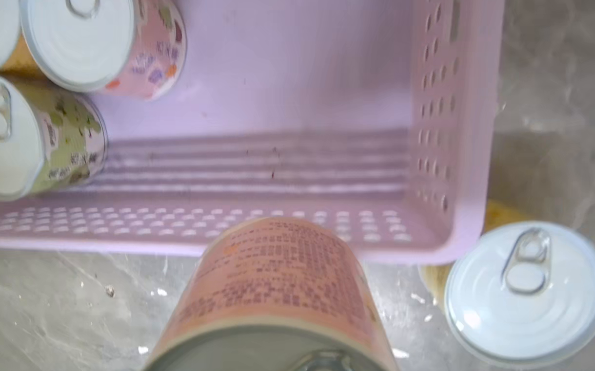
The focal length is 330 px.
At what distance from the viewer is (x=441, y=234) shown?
168 mm

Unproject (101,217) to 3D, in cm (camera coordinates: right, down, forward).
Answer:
(-13.7, 2.1, 21.5)

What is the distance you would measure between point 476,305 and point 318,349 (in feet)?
0.476

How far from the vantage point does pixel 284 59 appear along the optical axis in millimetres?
234

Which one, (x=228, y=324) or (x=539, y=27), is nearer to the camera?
(x=228, y=324)

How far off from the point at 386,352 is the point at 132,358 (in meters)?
0.290

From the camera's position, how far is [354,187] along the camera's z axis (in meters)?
0.241

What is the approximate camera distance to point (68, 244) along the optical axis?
0.179m

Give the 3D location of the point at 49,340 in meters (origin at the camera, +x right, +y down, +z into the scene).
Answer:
(-0.245, 0.143, 0.291)

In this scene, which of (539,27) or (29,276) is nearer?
(539,27)

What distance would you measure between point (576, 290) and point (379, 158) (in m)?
0.122

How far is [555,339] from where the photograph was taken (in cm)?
18.3

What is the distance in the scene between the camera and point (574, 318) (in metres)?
0.181

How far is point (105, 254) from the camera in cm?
27.2

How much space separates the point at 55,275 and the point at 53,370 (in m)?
0.099

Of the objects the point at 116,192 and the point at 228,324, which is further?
the point at 116,192

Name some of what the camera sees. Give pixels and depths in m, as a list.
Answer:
- yellow can (526, 294): 0.182 m
- pink-orange can (271, 302): 0.079 m

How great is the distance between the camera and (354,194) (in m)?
0.242
